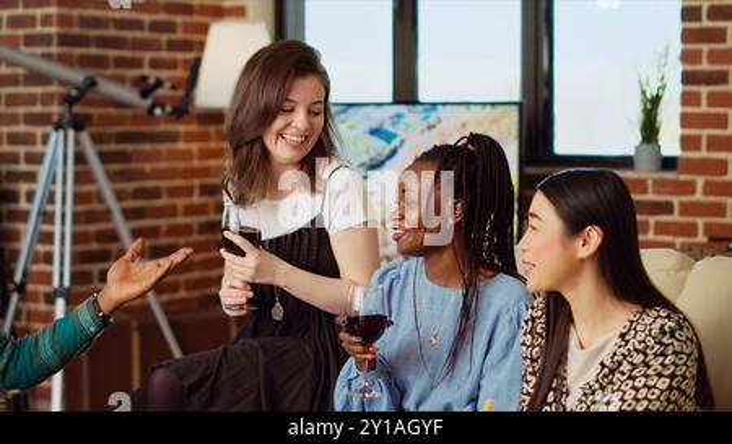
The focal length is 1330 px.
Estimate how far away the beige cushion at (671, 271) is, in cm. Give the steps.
Edge pixels: (640, 250), (688, 273)
True size ~ 8.7 cm
Apparent size = sqrt((688 - 640)**2 + (273 - 250)**2) = 53 px
Depth = focal length * true size / apparent size = 1330 * 8.7 / 53 = 218.3 cm
